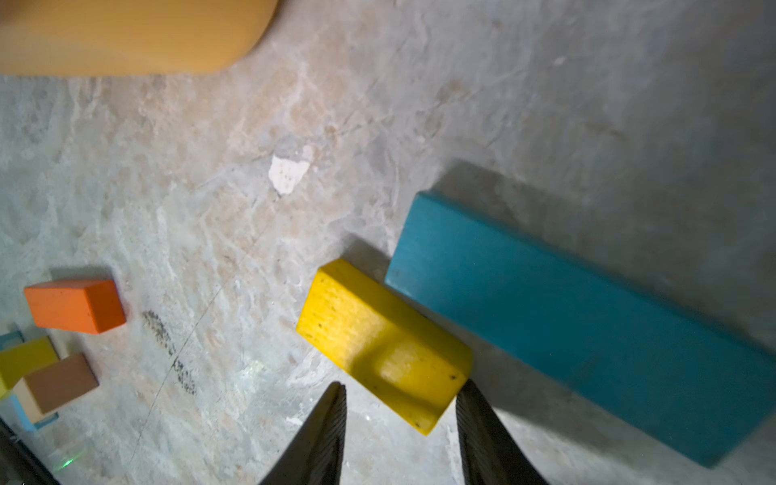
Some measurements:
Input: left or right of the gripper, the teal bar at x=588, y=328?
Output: right
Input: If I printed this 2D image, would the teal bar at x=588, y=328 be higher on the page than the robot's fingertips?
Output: Yes.
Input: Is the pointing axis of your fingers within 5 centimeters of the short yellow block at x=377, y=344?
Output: Yes.
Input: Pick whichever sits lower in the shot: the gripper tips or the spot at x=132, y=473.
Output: The spot at x=132, y=473.
